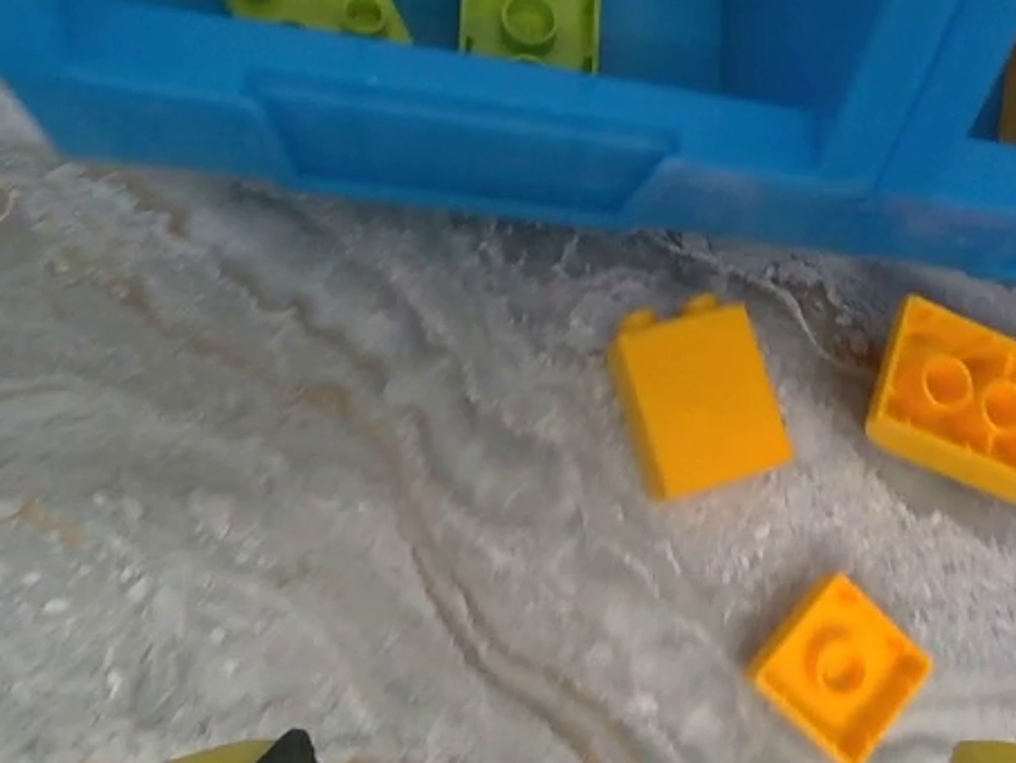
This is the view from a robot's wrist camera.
In this image, is the smooth sloped brick seen at column 703, row 396 narrower than 2.2 inches?
Yes
Camera distance of the long studded brick seen at column 999, row 405 in inches? Leave out the unit.
8.2
Quick check: how far is the long studded brick seen at column 999, row 405 from the smooth sloped brick seen at column 703, row 396 in inches? Leave out the unit.
2.9
